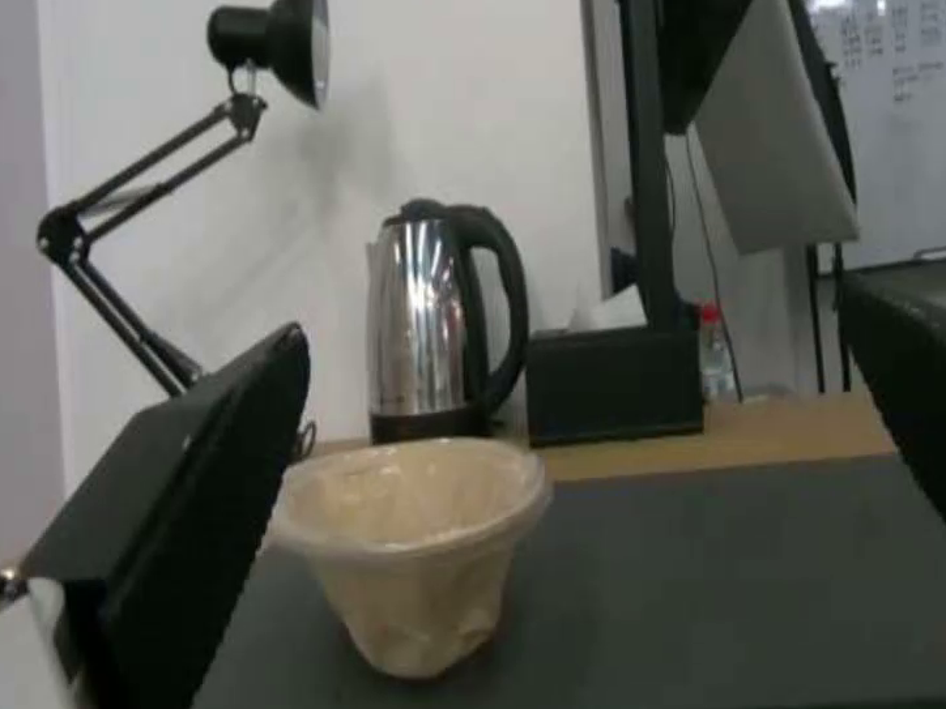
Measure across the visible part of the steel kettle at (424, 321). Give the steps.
True span: about 19.7 cm
Edges: (367, 321), (528, 321)
Span in the image = 528 - 367 = 161 px
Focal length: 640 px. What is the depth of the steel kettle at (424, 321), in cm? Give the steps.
Depth = focal length * true span / span in the image = 640 * 19.7 / 161 = 78.3 cm
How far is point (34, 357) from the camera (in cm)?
97.4
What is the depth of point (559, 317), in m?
0.883
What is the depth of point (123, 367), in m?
0.992
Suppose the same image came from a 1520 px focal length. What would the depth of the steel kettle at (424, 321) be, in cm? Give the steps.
Depth = focal length * true span / span in the image = 1520 * 19.7 / 161 = 186.0 cm
